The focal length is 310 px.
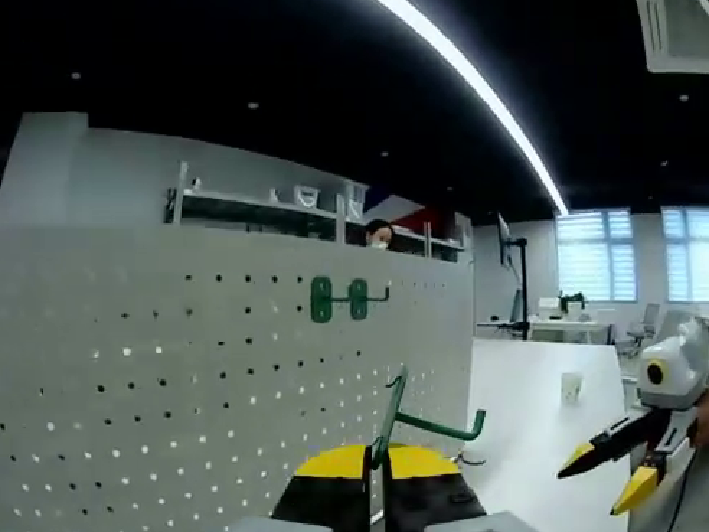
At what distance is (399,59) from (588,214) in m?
5.00

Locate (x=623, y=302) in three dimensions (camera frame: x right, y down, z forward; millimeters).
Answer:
(4912, 485, 3946)

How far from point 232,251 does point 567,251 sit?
20.457ft

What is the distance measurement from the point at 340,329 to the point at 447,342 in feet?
0.75

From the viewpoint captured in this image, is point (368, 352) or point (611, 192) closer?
point (368, 352)

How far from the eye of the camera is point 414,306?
400mm

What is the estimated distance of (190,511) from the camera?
169mm

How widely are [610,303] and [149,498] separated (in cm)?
632.2

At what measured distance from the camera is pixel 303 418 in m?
0.27

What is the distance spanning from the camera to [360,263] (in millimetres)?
333

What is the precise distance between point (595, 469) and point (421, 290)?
47.9 centimetres

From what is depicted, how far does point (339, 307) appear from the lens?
30.9 centimetres

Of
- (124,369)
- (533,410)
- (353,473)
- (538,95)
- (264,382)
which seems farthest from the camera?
(538,95)

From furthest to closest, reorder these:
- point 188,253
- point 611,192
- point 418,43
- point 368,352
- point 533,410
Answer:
point 611,192 > point 418,43 > point 533,410 > point 368,352 > point 188,253

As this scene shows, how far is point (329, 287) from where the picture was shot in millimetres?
301

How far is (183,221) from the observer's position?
2383mm

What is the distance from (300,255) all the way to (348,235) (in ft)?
10.06

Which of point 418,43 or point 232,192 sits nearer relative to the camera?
point 418,43

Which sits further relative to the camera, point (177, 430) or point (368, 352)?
point (368, 352)

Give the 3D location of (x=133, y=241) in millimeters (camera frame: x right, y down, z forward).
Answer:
(-159, -23, 178)

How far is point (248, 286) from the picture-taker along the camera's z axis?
24.2 cm

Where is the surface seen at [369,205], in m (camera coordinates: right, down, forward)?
(0.206, -0.853, 4.235)

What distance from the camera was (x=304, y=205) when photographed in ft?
9.19
